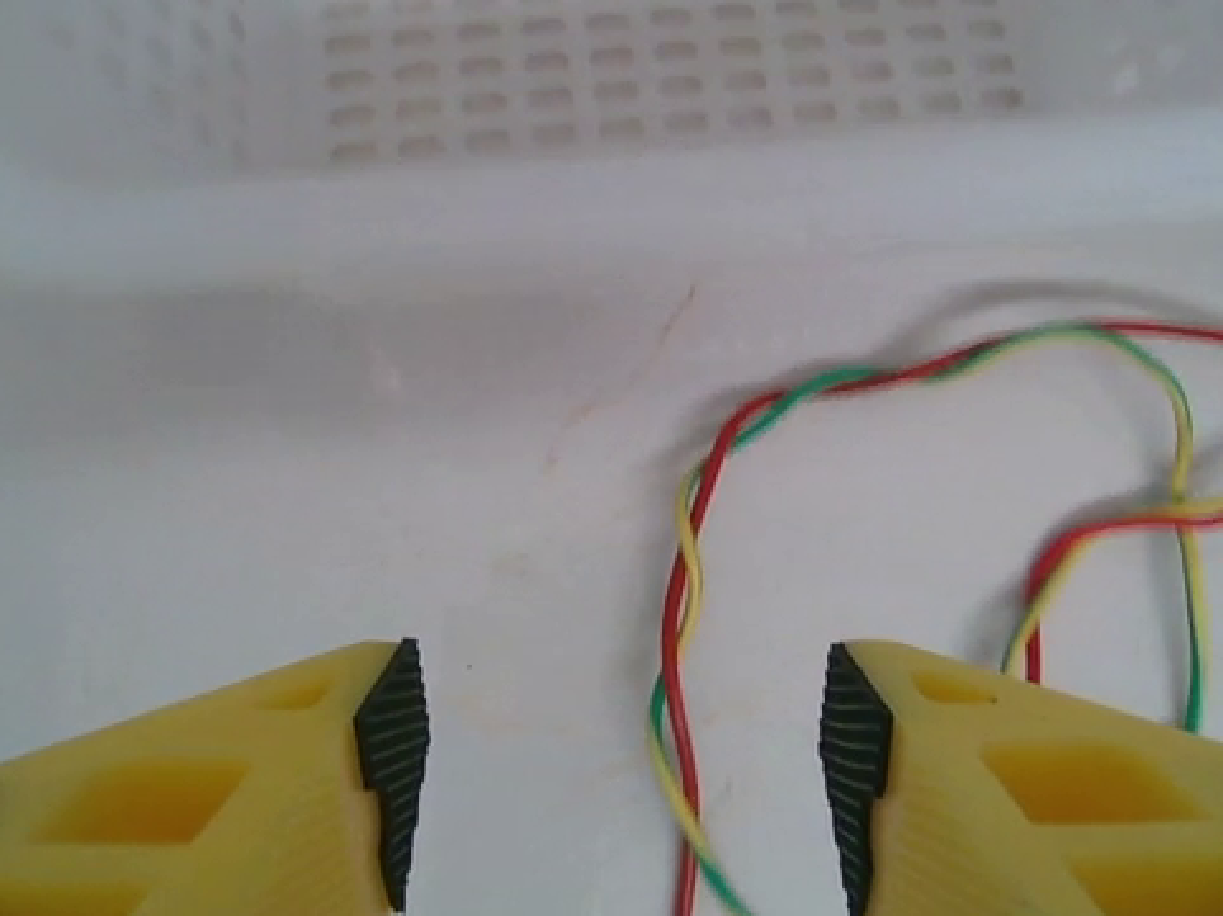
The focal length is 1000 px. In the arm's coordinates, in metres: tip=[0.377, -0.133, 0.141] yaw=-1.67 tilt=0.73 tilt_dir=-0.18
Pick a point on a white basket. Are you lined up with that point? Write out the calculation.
White basket: at (359, 1)
Where the gripper would land if lowered straight down: (580, 642)
Offset right in the picture ≈ -0.054 m
Offset up in the picture ≈ 0.149 m
Picture right, in the arm's axes = (cos(yaw), sin(yaw)) = (cos(-1.67), sin(-1.67)) = (-0.099, -0.995)
Picture up, in the arm's axes = (-sin(yaw), cos(yaw)) = (0.995, -0.099)
Move = offset right · picture right + offset up · picture up = -0.054 · (-0.099, -0.995) + 0.149 · (0.995, -0.099) = (0.154, 0.039) m
New position = tip + move = (0.377, -0.133) + (0.154, 0.039) = (0.531, -0.094) m
Distance to move = √(0.154² + 0.039²) = 0.159 m
Lined up (within 0.02 m)? 0.159 ≥ 0.02, so no
